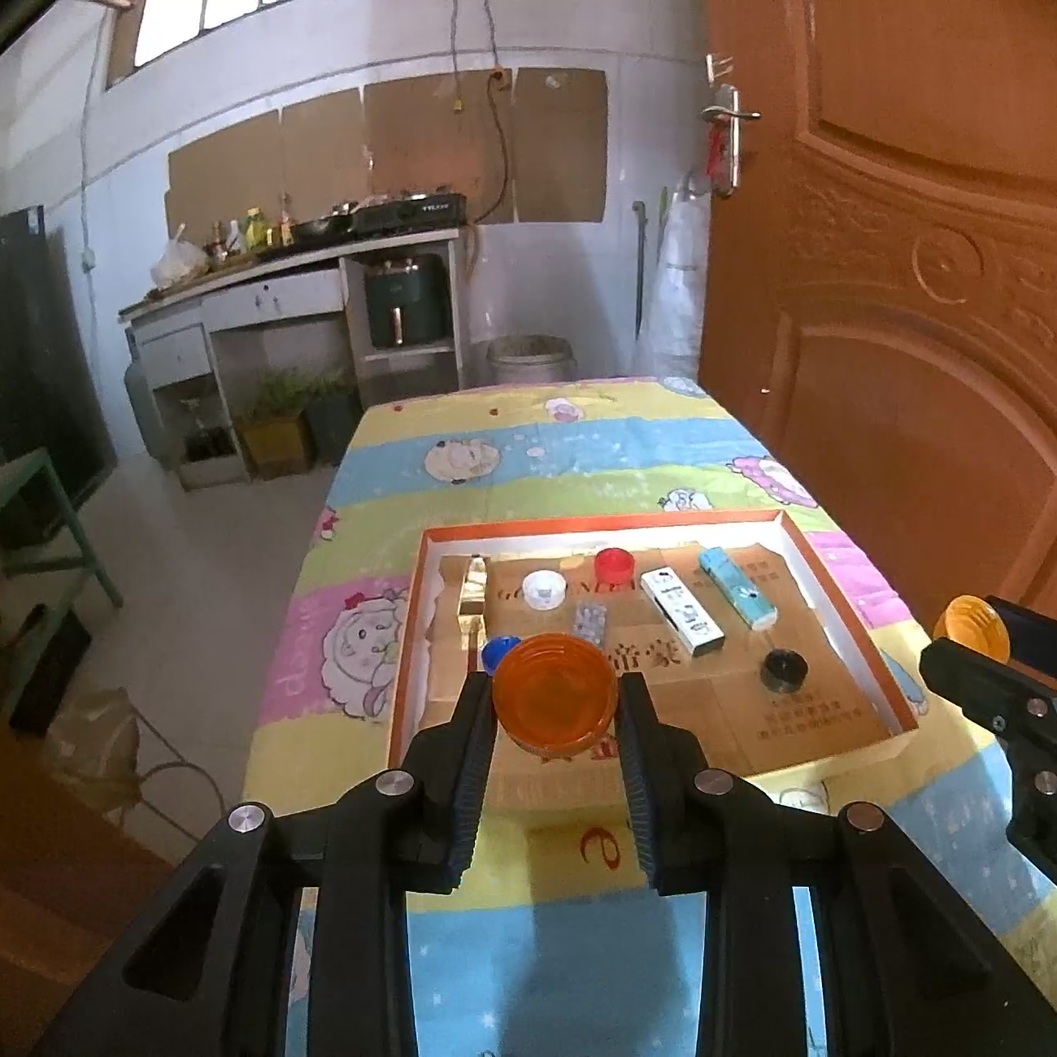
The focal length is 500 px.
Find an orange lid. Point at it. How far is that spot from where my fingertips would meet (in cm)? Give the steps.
Where the fingertips would meet: at (559, 687), depth ≈ 13.1 cm
Orange lid: at (556, 684), depth ≈ 11.8 cm
Forward = object depth - fingertip depth = 11.8 - 13.1 = -1.3 cm
Right of the fingertips ≈ -0.1 cm
Down from the fingertips ≈ -0.4 cm
Straight-line distance = sqrt(forward^2 + right^2 + down^2) = sqrt((-1.3)^2 + (-0.1)^2 + (-0.4)^2) = 1.4 cm
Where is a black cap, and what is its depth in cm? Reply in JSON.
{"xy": [781, 669], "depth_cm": 29.4}
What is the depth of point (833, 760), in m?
0.22
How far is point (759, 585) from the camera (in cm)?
37.1
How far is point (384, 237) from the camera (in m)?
1.11
